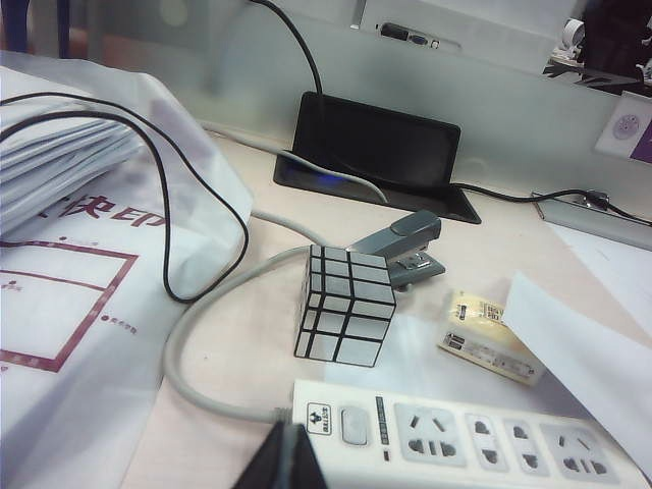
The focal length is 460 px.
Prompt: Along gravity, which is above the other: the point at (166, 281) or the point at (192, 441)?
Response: point at (166, 281)

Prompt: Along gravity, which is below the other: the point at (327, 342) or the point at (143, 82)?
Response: point at (327, 342)

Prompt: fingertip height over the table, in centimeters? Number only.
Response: 15.0

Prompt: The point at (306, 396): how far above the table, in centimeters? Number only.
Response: 3.6

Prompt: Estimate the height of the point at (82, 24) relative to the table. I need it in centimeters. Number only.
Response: 9.8

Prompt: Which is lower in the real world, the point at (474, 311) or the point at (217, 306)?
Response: point at (217, 306)

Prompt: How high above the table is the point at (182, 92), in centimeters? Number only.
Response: 3.4

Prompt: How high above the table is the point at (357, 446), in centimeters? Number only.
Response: 3.6

